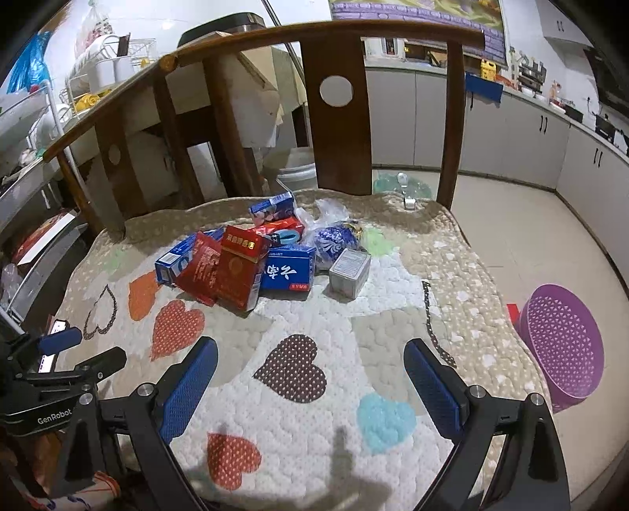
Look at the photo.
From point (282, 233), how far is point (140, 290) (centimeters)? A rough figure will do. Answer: 27cm.
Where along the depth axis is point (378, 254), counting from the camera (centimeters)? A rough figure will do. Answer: 33cm.
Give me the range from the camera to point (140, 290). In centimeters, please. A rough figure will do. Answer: 35cm.
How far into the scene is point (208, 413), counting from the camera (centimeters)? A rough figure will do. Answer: 20cm.
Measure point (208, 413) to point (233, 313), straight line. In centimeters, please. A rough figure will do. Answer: 13cm.
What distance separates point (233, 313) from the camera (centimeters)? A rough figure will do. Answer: 29cm.
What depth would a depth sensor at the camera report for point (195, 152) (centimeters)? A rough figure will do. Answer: 138cm.
